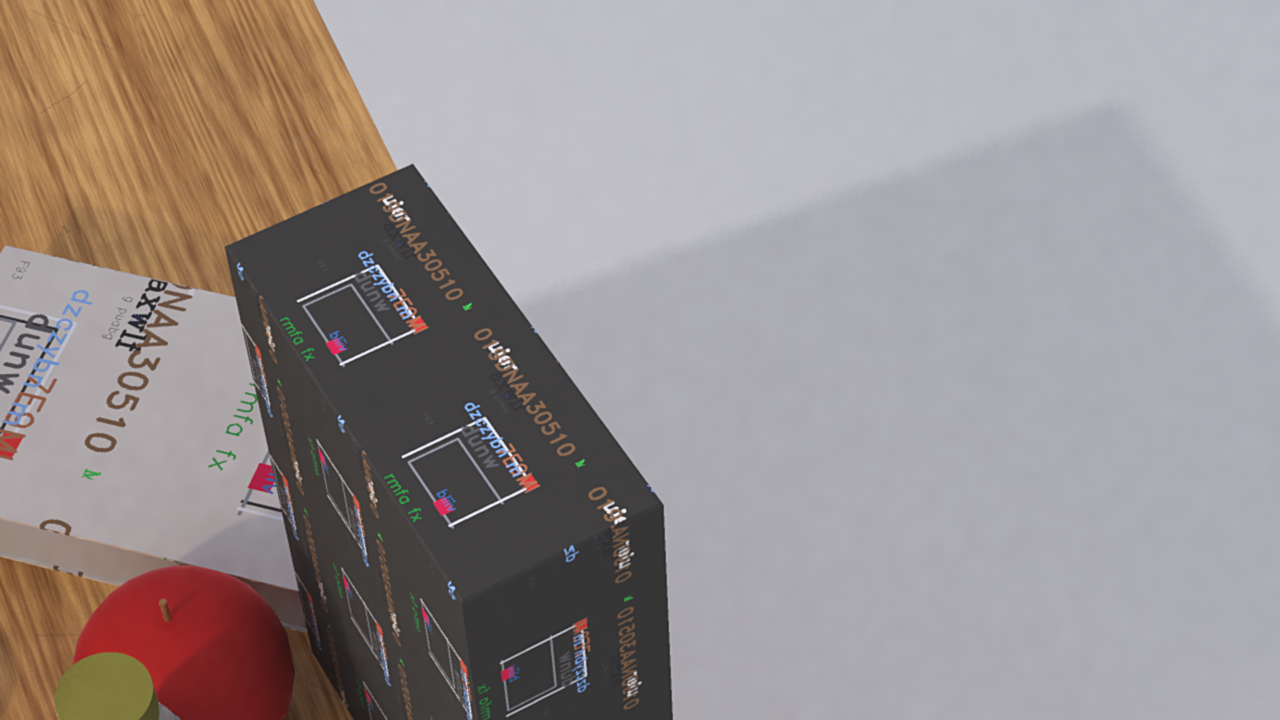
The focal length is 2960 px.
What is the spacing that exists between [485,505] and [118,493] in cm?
29.0

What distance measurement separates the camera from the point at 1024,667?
2037 mm

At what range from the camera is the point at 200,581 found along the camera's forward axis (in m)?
1.003

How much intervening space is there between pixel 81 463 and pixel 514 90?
1.339m

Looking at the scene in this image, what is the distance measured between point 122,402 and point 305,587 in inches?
5.17

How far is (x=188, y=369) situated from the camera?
111.0 centimetres

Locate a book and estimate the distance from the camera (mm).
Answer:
(133,431), 1093 mm

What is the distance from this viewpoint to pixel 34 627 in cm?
107.2

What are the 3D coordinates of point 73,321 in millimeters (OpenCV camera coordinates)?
(-215, -15, 1127)

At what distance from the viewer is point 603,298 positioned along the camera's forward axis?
88.77 inches

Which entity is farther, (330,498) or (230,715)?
(230,715)

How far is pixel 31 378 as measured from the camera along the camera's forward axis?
1.110 metres

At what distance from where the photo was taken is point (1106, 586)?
6.811 feet

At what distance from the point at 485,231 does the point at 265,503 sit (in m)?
1.240

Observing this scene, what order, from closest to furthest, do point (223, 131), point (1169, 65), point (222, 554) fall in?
point (222, 554) < point (223, 131) < point (1169, 65)

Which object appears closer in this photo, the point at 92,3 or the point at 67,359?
the point at 67,359

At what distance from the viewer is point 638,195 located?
2.319 metres

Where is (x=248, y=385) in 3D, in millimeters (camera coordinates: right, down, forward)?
(-146, 9, 1105)
